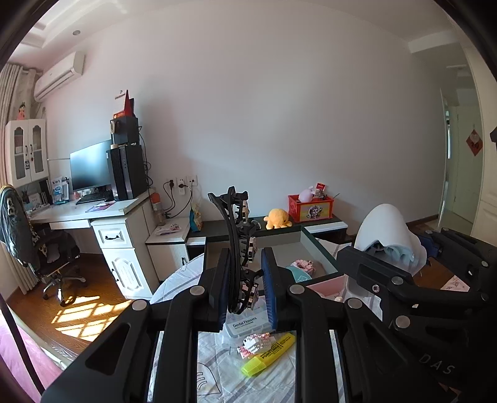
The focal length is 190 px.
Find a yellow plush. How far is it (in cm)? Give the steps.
Position in the image: (276, 219)
Endpoints: (263, 220), (288, 216)
Span in the image = sqrt((288 - 263)**2 + (220 - 216)**2) = 25 px
Actual span ~ 18.7 cm
Distance = focal length * actual span / span in the image = 190 * 18.7 / 25 = 142.1 cm
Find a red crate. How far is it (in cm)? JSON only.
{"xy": [318, 209], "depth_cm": 141.4}
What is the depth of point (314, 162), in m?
1.526
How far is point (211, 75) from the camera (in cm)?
125.7
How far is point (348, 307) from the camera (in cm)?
6.2
